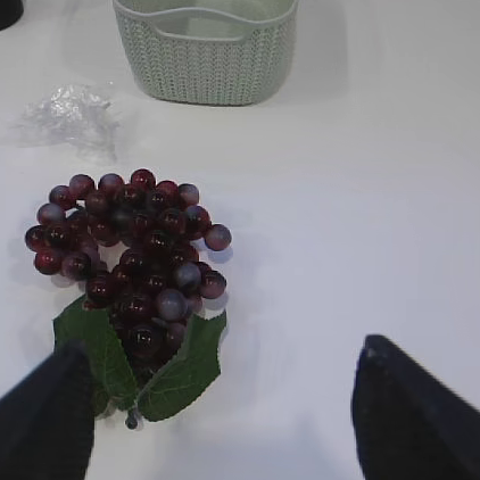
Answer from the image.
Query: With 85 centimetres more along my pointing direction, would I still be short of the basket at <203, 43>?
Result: No
